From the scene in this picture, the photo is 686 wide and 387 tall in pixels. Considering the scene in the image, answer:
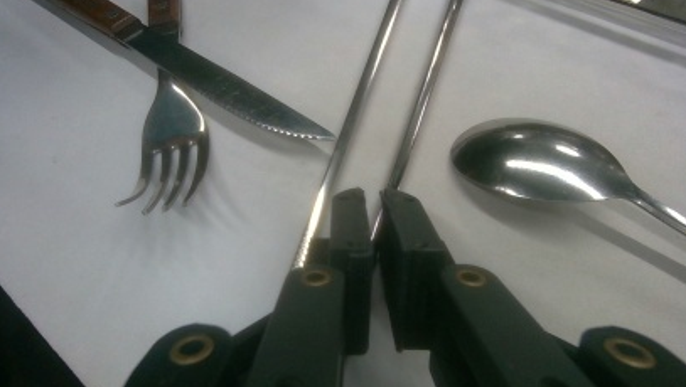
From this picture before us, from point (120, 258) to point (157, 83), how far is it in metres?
0.076

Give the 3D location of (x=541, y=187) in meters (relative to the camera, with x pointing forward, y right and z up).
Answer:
(0.113, 0.061, 0.002)

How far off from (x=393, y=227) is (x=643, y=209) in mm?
93

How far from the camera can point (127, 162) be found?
0.131m

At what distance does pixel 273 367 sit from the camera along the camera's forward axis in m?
0.047

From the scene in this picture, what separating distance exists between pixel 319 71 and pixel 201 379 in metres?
0.130

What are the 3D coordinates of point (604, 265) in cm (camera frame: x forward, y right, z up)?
(11.0, 7.9, -2.2)

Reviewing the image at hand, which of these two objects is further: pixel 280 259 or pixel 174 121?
pixel 174 121

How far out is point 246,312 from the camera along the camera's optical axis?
0.342ft

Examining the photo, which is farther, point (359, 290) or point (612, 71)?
point (612, 71)

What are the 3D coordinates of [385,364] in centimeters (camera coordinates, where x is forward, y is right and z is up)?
(9.7, 1.1, -4.6)

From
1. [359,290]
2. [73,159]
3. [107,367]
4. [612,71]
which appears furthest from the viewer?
[612,71]

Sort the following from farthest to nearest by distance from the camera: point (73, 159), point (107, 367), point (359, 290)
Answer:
1. point (73, 159)
2. point (107, 367)
3. point (359, 290)

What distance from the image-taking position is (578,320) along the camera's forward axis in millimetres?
102

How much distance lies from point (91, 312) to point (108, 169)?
0.167 ft

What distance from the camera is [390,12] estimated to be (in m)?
0.173

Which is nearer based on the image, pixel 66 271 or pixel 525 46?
pixel 66 271

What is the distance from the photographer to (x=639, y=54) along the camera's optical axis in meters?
0.157

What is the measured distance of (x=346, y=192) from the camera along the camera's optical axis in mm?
105

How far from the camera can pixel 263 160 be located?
13.0cm

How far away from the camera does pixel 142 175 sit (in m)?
0.127

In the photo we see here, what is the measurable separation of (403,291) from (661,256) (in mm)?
93

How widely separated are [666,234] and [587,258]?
28 mm
